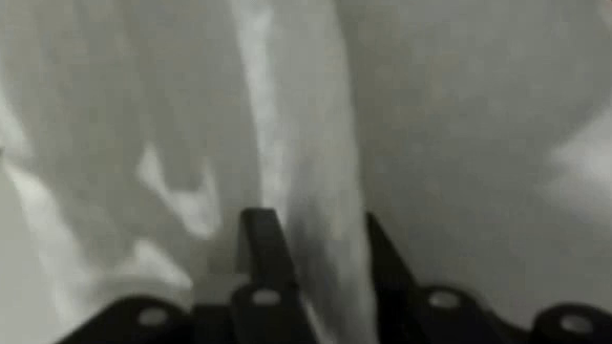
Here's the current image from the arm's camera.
**How far does the curtain at pixel (468, 34) lie from the point of view of this shot? I need it in m.**
The depth is 0.228 m.

**For this image, determine the depth of the spot at (434, 60). I need it in m.**
Maybe 0.225 m.

**What's the depth of the spot at (64, 171) in this frame? I need it in m.**
Depth: 0.181 m.

